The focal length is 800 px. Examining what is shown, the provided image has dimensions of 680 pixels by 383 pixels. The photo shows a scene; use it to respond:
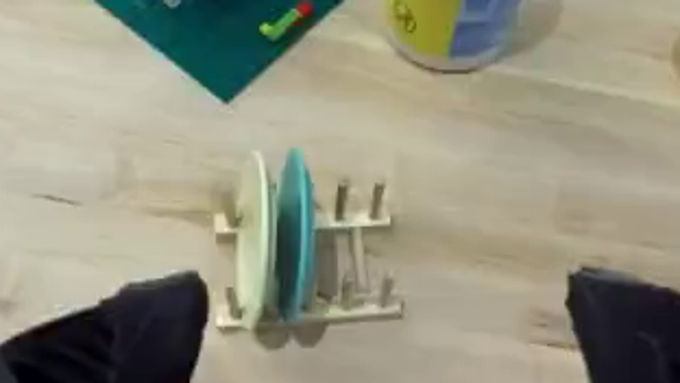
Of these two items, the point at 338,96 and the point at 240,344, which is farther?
the point at 338,96

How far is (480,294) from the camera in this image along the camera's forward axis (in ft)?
1.879

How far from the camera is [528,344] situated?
1.829 feet

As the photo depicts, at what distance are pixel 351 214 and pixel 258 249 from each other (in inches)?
4.99

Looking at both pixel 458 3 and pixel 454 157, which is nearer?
pixel 458 3

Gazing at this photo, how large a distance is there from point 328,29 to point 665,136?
292 millimetres

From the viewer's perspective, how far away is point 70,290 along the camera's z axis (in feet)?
1.826

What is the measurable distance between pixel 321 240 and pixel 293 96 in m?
0.126

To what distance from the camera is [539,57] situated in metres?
0.671

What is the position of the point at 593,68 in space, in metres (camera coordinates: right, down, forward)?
(0.215, -0.104, 0.670)

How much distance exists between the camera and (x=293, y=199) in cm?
49.8

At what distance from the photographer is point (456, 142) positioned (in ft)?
2.062

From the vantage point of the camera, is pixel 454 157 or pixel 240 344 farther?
pixel 454 157

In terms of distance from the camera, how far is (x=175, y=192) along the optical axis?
59.4 cm

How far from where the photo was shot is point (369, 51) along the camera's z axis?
0.662 metres

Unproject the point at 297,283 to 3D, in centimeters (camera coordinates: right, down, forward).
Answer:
(-2.5, 5.5, 47.2)

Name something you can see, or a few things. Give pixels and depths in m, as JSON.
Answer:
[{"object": "rack", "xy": [356, 266], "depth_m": 0.572}]

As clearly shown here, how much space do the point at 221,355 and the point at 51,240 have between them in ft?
0.486
